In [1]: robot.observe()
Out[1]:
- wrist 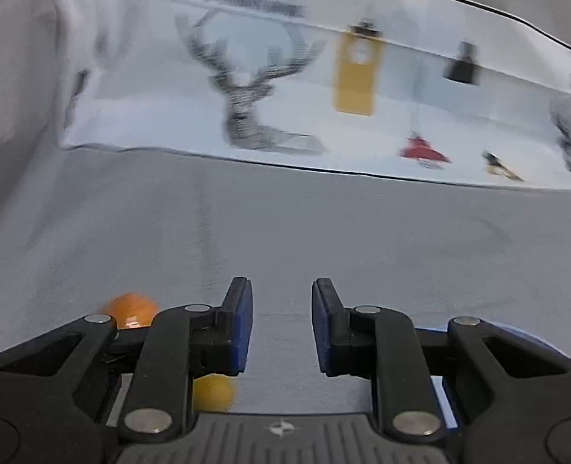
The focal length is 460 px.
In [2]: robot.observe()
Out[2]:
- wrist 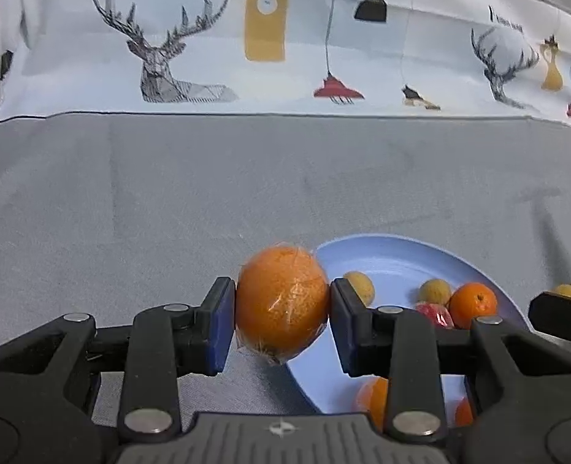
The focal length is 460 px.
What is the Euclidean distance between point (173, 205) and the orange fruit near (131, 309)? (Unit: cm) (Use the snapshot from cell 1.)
approx. 15 cm
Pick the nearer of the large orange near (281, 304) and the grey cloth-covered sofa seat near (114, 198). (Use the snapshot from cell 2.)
the large orange
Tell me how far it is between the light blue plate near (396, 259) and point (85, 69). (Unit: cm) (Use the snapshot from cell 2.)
approx. 44 cm
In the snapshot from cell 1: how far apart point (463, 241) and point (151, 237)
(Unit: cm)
approx. 31 cm
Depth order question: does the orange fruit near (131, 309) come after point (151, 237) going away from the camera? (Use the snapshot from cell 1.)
no
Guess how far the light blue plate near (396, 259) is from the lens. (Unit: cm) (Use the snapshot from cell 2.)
approx. 37 cm
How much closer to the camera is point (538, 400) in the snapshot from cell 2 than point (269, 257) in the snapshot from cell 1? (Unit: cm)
31 cm
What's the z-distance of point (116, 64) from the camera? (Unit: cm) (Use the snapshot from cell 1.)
approx. 48 cm
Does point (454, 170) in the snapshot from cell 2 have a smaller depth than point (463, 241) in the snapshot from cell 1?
no
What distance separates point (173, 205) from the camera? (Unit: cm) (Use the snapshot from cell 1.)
approx. 39 cm
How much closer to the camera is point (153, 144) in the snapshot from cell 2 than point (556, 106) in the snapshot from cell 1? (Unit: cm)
23 cm
